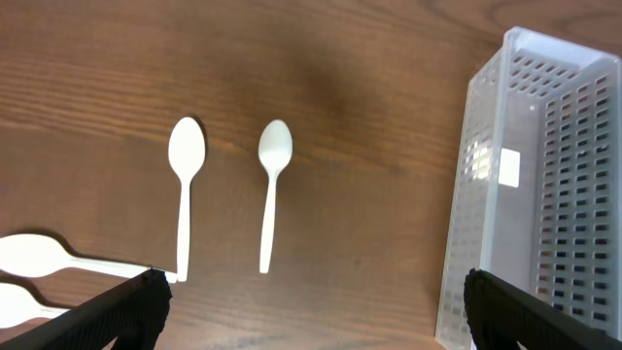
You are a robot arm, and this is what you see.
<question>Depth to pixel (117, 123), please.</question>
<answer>I'd estimate 34.4 centimeters.</answer>
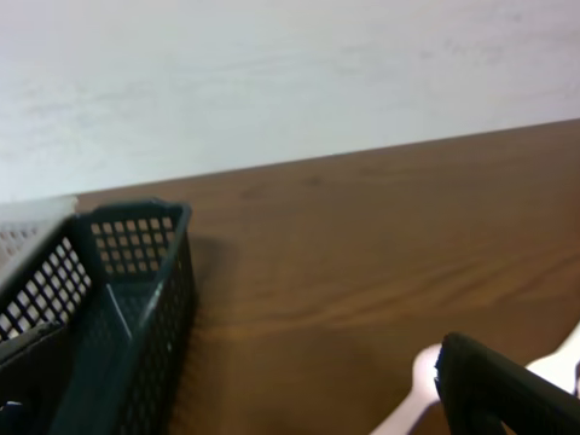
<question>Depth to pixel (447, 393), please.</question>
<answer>I'd estimate 9.6 centimeters.</answer>
